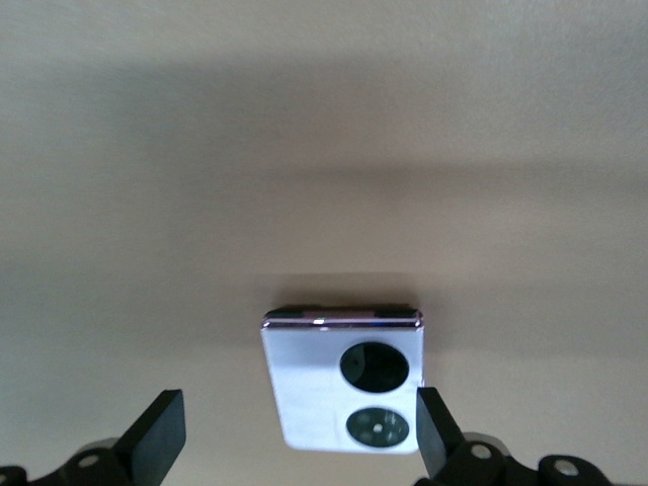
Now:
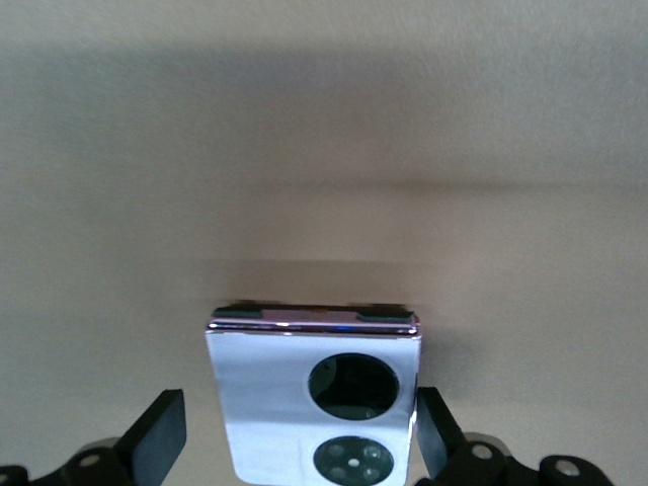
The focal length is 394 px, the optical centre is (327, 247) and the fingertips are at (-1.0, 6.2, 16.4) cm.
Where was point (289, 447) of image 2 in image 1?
[326, 417]
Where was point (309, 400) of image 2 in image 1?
[340, 379]
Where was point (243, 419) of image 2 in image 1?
[290, 396]
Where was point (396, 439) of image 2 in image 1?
[409, 408]
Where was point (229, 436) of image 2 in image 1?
[279, 410]
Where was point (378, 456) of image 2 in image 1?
[396, 422]
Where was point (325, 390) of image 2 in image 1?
[353, 371]
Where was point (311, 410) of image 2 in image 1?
[342, 387]
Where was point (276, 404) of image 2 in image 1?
[316, 383]
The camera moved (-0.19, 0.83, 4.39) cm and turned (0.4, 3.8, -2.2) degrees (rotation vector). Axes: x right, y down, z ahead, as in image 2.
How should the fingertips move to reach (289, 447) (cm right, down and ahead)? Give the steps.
In image 1: (326, 417)
Lens distortion: small
Without the rotation = (326, 417) rotated by (-0.4, -3.8, 2.2) degrees = (293, 420)
Shift in y = 420 - 447 = -27 px
Pixels from centre = 420 - 247 = 173 px
Depth = (focal length × move down - pixels from centre × move ahead) / shift = (394 × 0.83 - 173 × 4.39) / (-27) = (327.02 - 759.47) / (-27) = -432.45 / (-27) = 16.0 cm
Right of the camera = (x - centre x) × depth / focal length = (289 - 327) × 16.0 / 394 = -1.5 cm
Down from the camera = (y - centre y) × depth / focal length = (447 - 247) × 16.0 / 394 = 8.1 cm
Offset = (right, down, depth) - fingertips = (-1.5, 8.1, 16.0) - (-1.0, 6.2, 16.4) = (-0.5, 1.9, -0.4) cm
Between the fingers? no
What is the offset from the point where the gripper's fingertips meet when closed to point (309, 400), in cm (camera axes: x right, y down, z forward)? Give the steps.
In image 1: (340, 379)
Lens distortion: small
Without the rotation = (340, 379) rotated by (-0.4, -3.8, 2.2) degrees = (309, 382)
Shift in y = 382 - 400 = -18 px
Pixels from centre = 382 - 247 = 135 px
Depth = (focal length × move down - pixels from centre × move ahead) / shift = (394 × 0.83 - 135 × 4.39) / (-18) = (327.02 - 592.65) / (-18) = -265.63 / (-18) = 14.8 cm
Right of the camera = (x - centre x) × depth / focal length = (309 - 327) × 14.8 / 394 = -0.7 cm
Down from the camera = (y - centre y) × depth / focal length = (400 - 247) × 14.8 / 394 = 5.7 cm
Offset = (right, down, depth) - fingertips = (-0.7, 5.7, 14.8) - (-1.0, 6.2, 16.4) = (0.3, -0.5, -1.6) cm
Between the fingers? yes
